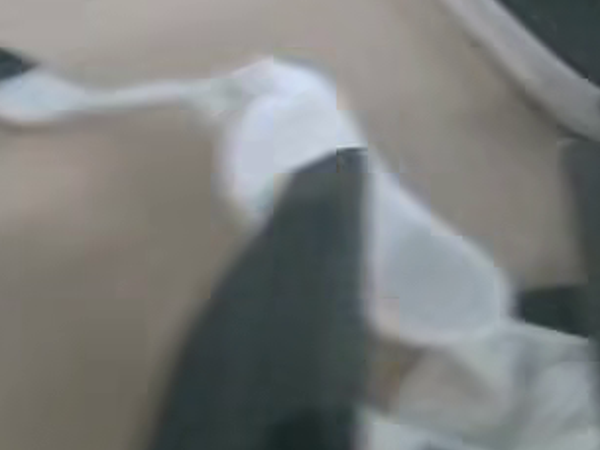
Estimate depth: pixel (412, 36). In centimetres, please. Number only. 35.6
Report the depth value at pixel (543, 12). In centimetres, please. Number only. 33.9
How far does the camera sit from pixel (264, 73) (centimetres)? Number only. 18.0
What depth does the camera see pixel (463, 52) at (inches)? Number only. 14.2
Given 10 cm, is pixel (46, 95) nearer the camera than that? no
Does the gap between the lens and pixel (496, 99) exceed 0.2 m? yes
